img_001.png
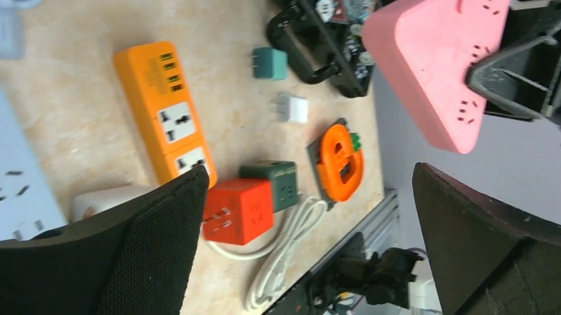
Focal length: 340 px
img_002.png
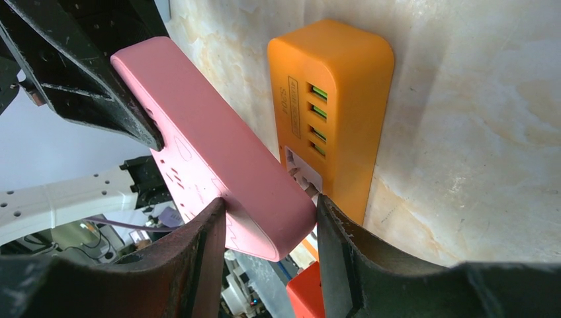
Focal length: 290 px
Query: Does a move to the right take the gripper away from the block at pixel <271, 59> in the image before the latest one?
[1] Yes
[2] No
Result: [1]
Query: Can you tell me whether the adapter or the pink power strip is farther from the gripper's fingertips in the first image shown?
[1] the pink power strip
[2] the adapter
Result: [2]
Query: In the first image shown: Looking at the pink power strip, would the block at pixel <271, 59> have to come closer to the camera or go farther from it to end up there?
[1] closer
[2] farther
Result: [1]
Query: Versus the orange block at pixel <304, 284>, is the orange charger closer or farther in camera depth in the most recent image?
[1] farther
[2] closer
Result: [2]
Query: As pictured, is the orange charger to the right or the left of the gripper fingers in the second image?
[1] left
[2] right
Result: [2]
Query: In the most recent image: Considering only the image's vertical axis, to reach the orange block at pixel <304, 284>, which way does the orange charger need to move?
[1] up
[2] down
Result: [2]
